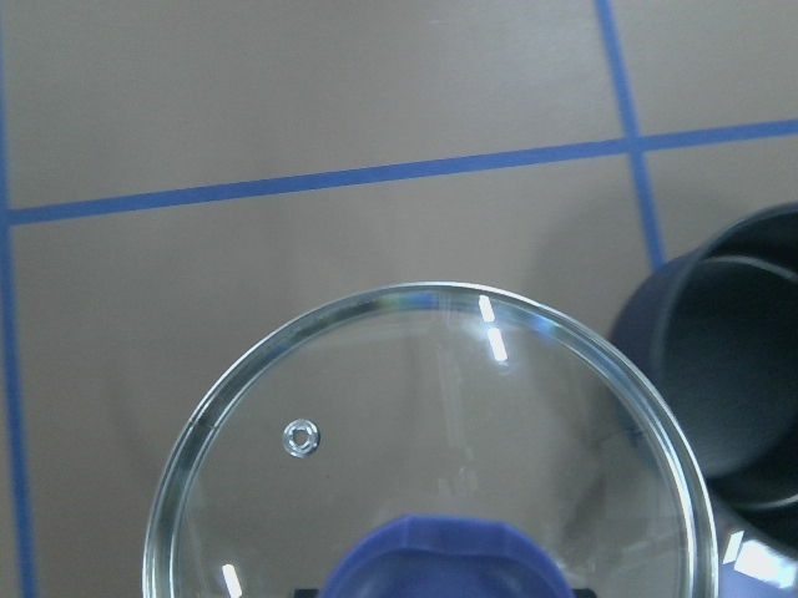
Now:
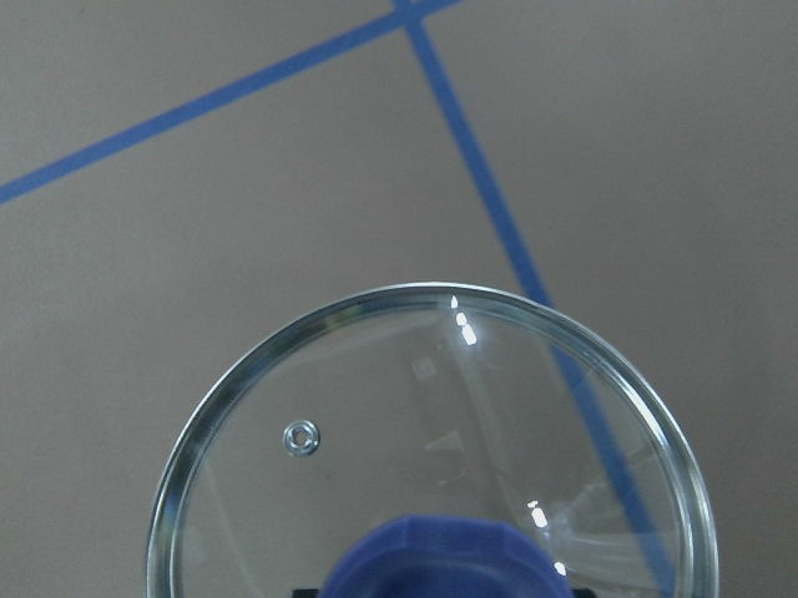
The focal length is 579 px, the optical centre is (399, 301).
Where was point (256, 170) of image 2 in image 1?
out of view
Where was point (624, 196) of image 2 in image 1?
[111, 417]
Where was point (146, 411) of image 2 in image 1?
out of view
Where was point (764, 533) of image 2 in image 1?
out of view
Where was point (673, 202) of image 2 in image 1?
[145, 433]
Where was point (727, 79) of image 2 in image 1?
[217, 349]
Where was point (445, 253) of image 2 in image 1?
out of view
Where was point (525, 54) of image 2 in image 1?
[79, 282]
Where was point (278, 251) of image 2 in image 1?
out of view
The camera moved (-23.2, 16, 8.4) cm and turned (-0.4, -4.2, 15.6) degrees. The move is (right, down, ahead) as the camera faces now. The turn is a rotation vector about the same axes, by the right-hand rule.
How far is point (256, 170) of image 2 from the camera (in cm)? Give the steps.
In image 1: out of view, so can't triangulate
Depth ≈ 30.0 cm
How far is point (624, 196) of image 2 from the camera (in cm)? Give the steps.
In image 1: (111, 417)
Lens distortion: small
With the camera's turn undone = (111, 417) rotated by (0.4, 4.2, -15.6) degrees = (201, 475)
Parallax in x = 201 − 624 = -423 px
Pixels from centre = 201 − 399 = -198 px
Depth = (focal length × move right − pixels from centre × move ahead) ÷ parallax = (579 × (-23.2) − (-198) × 8.4) ÷ (-423) = (-13432.8 − (-1663.2)) ÷ (-423) = -11769.6 ÷ (-423) = 27.8 cm
